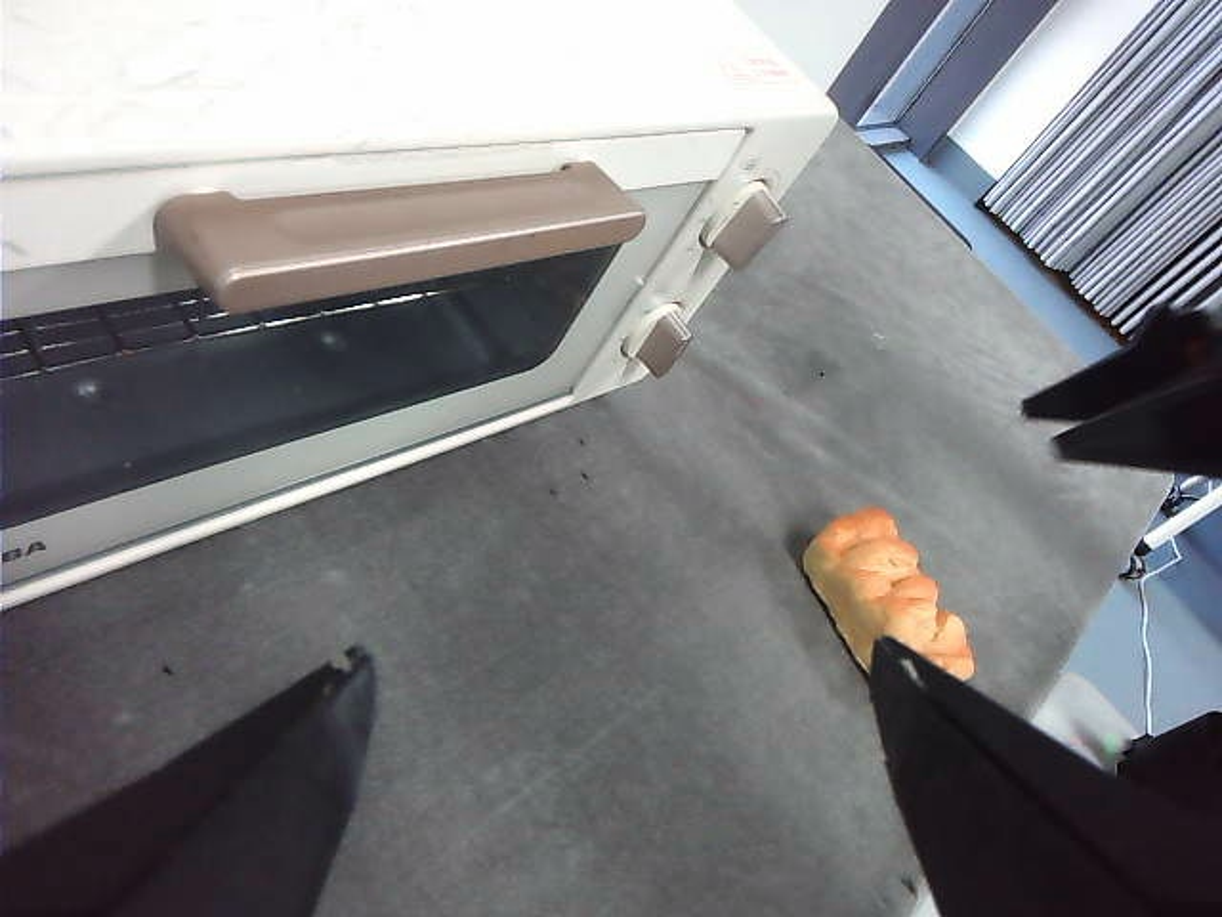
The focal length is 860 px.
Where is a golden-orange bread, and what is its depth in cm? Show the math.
Position in the image: (888, 595)
Edges: (842, 637), (932, 579)
Size in the image = √((932 - 842)² + (637 - 579)²) = 107 px
Physical size ≈ 5.8 cm
Depth = focal length · physical size / size in the image = 860 · 5.8 / 107 = 46.6 cm
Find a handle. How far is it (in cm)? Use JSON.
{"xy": [403, 230], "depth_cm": 21.6}
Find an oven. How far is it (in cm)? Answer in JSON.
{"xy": [384, 115], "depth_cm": 21.8}
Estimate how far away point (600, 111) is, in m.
0.270
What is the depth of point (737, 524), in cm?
49.5
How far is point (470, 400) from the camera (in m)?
0.396
